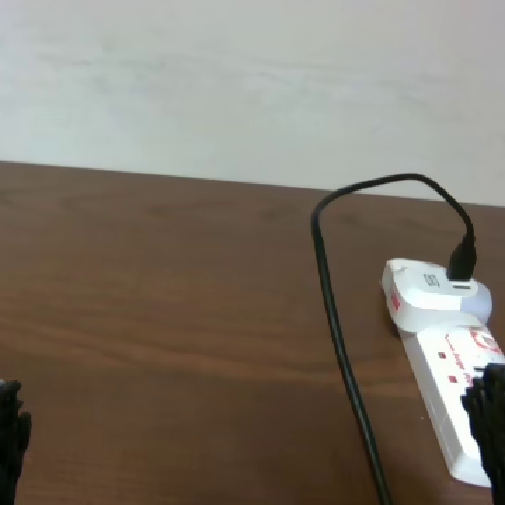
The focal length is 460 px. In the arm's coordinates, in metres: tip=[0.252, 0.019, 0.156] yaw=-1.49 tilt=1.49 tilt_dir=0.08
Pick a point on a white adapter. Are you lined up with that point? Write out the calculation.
White adapter: at (436, 291)
Where the gripper would land if lowered vertically: below the image
Gap right in the image ≈ 0.152 m
Gap up in the image ≈ 0.208 m
Image right, in the arm's axes = (cos(yaw), sin(yaw)) = (cos(-1.49), sin(-1.49)) = (0.081, -0.997)
Image up, in the arm's axes = (-sin(yaw), cos(yaw)) = (0.997, 0.081)
Move = gap right * image right + gap up * image up = 0.152 * (0.081, -0.997) + 0.208 * (0.997, 0.081) = (0.220, -0.135) m
Goal = tip + move = (0.252, 0.019) + (0.220, -0.135) = (0.472, -0.116) m
Length of the move = sqrt(0.220^2 + (-0.135)^2) = 0.258 m
Lined up (within 0.02 m)? 0.258 >= 0.02, so no
